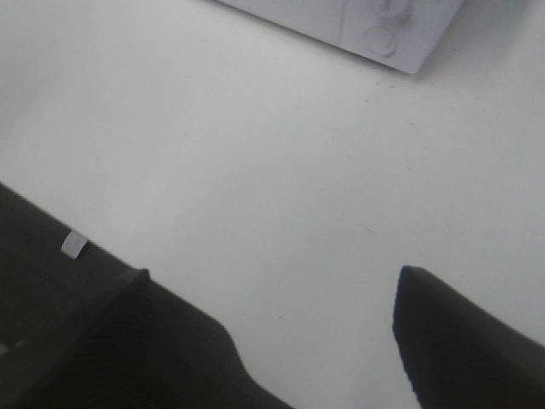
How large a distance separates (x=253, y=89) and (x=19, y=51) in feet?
1.027

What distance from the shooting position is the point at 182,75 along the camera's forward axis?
51.0 cm

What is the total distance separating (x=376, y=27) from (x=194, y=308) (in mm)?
329

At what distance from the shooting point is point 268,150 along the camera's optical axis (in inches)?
17.87

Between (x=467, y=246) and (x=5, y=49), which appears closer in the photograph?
(x=467, y=246)

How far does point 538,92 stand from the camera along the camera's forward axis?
46.1 centimetres

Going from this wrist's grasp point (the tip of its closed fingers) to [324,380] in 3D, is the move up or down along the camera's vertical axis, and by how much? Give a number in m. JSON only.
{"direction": "down", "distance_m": 0.125}

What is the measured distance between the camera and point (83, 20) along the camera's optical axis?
0.569 m

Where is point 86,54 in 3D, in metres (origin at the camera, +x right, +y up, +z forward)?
(-0.233, 0.167, 0.538)

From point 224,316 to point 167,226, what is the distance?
0.354 ft

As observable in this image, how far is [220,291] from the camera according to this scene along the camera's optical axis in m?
0.388

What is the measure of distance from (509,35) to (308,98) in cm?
24.7

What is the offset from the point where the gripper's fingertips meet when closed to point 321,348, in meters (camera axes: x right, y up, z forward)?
(0.041, -0.103, 0.239)

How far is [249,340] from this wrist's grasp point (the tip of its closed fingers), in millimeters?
267

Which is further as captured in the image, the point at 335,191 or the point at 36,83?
the point at 36,83

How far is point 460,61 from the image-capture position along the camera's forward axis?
487 millimetres

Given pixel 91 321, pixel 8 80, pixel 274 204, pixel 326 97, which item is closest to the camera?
pixel 91 321

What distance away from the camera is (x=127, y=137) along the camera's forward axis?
0.476 meters

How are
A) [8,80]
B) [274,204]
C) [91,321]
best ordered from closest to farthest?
1. [91,321]
2. [274,204]
3. [8,80]

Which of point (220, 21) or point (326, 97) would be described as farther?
point (220, 21)

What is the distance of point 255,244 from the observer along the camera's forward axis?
406 mm

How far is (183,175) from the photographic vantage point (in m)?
0.448

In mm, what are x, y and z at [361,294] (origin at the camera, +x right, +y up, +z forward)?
(79, -94, 377)

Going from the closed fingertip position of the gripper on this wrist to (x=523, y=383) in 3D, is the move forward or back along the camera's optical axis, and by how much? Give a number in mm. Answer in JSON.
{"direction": "back", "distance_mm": 54}

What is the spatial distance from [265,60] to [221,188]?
0.576 feet

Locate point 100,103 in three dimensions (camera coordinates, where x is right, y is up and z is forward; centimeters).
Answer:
(-20.1, 9.9, 50.1)

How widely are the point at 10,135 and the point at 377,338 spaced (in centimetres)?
44.9
